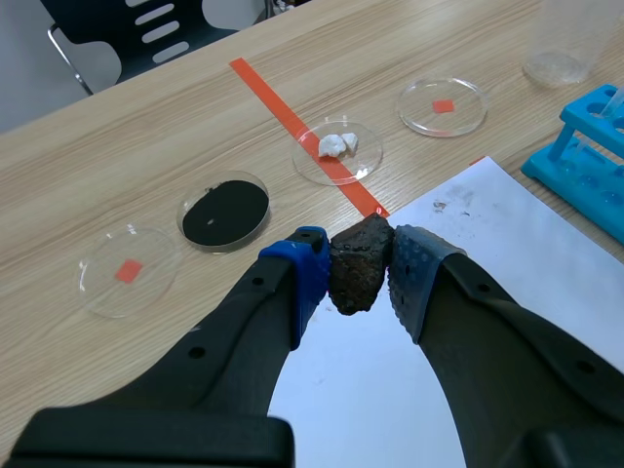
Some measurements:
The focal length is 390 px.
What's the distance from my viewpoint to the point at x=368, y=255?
5.3 in
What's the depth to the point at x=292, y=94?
17.4 in
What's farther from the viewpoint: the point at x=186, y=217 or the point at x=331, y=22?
the point at x=331, y=22
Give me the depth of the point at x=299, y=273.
4.5 in
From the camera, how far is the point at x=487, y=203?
13.0 in
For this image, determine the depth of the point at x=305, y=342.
11.1 in
